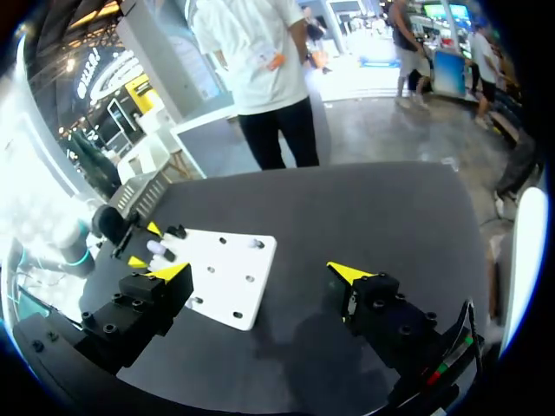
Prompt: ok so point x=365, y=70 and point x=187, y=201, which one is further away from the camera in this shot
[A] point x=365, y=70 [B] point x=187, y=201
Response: [A] point x=365, y=70

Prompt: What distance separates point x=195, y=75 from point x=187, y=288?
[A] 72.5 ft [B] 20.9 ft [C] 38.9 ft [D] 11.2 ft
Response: [D] 11.2 ft

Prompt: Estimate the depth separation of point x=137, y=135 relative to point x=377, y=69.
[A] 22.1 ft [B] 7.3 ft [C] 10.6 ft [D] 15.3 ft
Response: [B] 7.3 ft

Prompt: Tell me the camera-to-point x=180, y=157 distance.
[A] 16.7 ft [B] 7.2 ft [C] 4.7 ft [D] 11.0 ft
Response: [B] 7.2 ft

